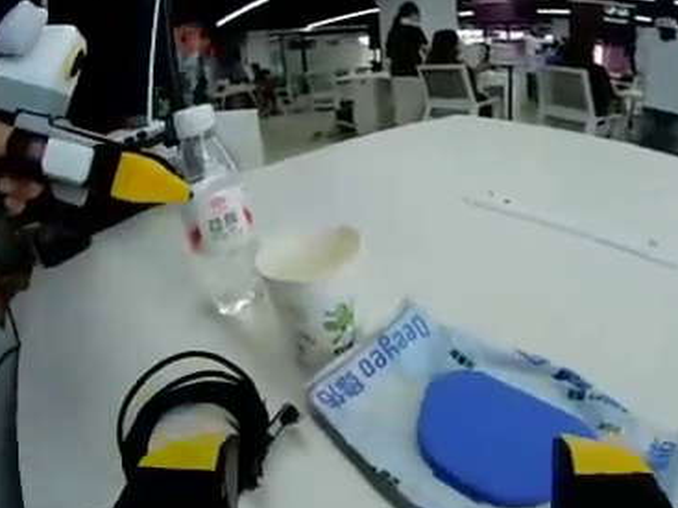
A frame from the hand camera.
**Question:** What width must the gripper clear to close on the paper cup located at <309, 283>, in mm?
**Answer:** 50 mm

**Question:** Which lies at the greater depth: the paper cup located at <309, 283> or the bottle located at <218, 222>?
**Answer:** the bottle

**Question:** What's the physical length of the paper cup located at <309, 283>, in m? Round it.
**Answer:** 0.09 m

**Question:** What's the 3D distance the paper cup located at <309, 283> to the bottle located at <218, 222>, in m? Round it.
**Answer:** 0.12 m

